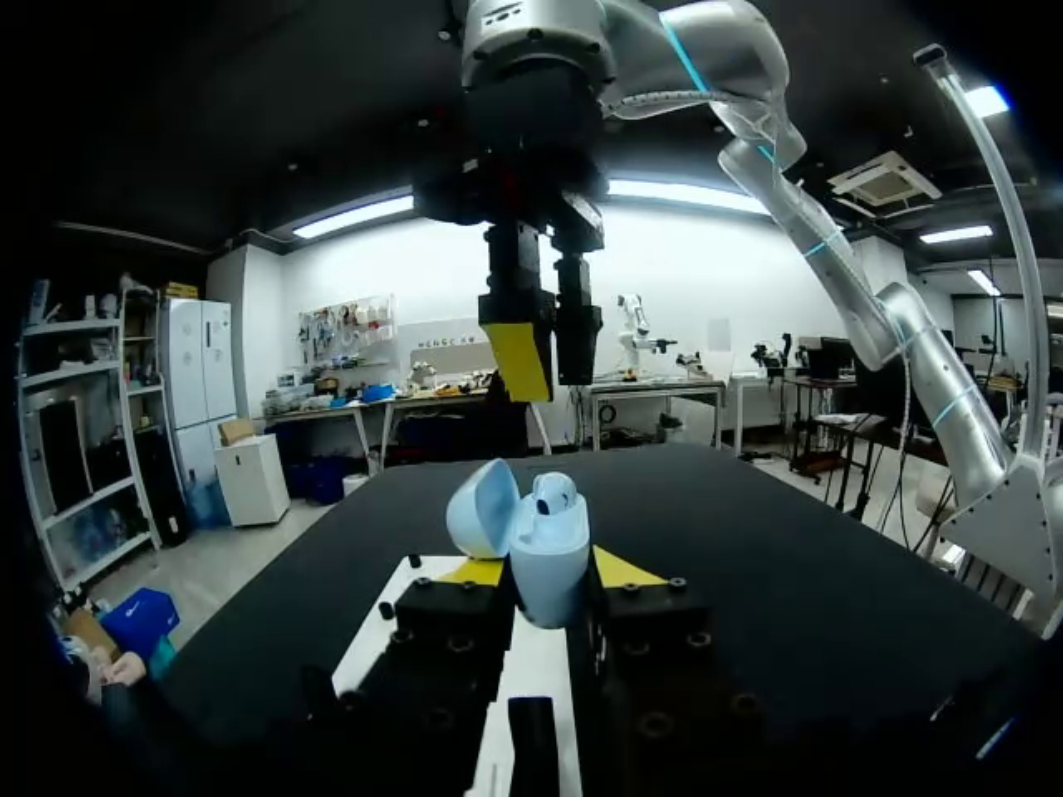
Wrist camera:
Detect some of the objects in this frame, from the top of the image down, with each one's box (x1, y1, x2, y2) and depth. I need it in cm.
white pegboard: [297, 296, 395, 369], 289.5 cm
black monitor: [807, 337, 855, 380], 218.8 cm
white workbench: [588, 379, 726, 452], 223.7 cm
white workbench: [266, 389, 551, 470], 248.3 cm

